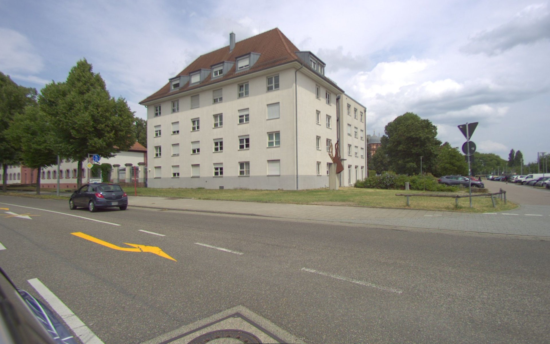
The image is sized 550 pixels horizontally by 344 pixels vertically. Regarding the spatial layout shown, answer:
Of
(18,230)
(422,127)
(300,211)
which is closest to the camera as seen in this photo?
(18,230)

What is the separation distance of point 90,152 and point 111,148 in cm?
172

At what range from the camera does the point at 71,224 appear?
1024 centimetres

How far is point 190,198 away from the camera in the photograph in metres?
21.8

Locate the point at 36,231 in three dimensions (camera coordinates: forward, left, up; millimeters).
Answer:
(8474, 6946, -1742)

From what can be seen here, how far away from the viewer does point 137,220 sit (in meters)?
11.2

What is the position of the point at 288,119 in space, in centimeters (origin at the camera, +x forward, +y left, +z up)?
(2678, -165, 465)

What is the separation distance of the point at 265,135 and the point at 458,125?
1792cm

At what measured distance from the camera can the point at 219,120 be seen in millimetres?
32264

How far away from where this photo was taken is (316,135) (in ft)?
100.0

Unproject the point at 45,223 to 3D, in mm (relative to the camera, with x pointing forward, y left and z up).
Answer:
(10177, 8018, -1822)

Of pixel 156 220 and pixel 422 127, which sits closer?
pixel 156 220

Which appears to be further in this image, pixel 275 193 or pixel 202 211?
pixel 275 193

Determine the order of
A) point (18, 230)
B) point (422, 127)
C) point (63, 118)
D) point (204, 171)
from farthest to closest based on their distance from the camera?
1. point (422, 127)
2. point (204, 171)
3. point (63, 118)
4. point (18, 230)

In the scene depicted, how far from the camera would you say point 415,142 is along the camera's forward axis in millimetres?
73595

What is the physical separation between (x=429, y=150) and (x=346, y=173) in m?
44.0

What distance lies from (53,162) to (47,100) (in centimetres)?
990

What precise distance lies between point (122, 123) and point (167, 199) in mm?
7547

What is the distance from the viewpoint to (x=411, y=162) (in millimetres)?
75364

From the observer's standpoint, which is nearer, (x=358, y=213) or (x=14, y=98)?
(x=358, y=213)

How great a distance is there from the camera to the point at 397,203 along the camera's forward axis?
48.3 feet

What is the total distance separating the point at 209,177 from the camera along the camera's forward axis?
32604mm

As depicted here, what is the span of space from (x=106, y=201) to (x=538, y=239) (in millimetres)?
15554
